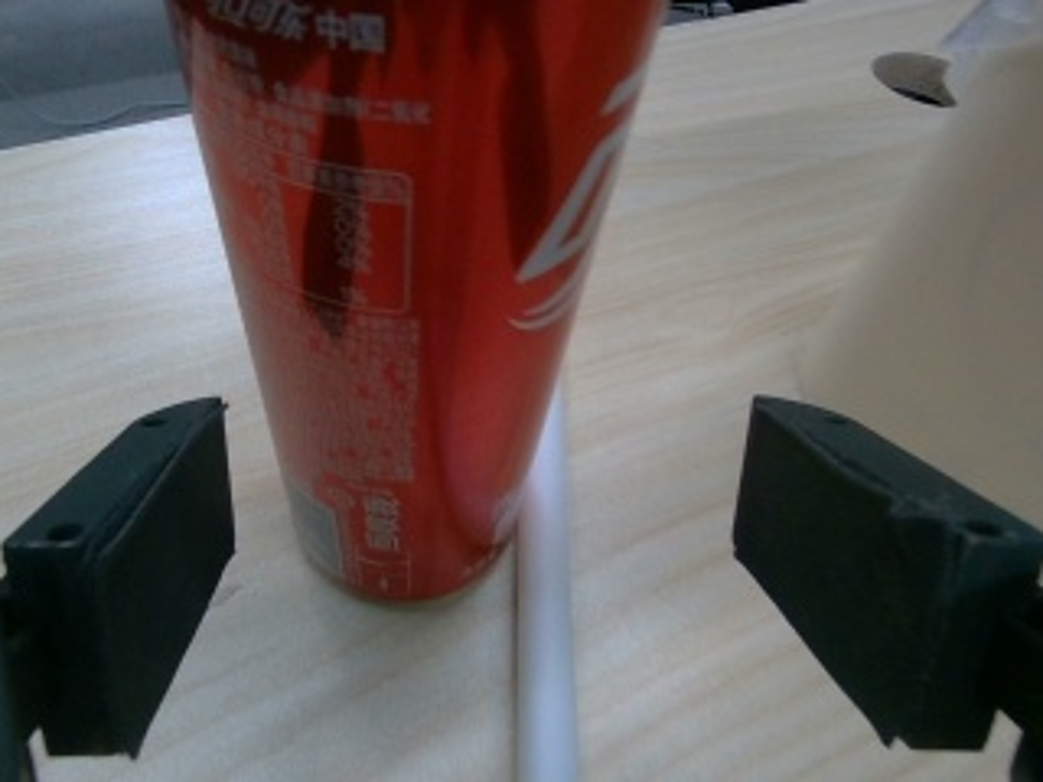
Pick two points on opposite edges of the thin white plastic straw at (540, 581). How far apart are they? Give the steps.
Real size ≈ 1.2 cm
Edge pixels: (516, 581), (568, 581)
Size in the image = 568 − 516 = 52 px
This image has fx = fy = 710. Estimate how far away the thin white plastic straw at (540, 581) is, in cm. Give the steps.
Distance = focal length × real size ÷ size in the image = 710 × 1.2 ÷ 52 = 16.4 cm
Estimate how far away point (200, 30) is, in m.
0.07
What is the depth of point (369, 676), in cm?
15.7
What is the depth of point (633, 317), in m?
0.23
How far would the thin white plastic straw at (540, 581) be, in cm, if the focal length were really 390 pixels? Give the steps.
Distance = focal length × real size ÷ size in the image = 390 × 1.2 ÷ 52 = 9.0 cm
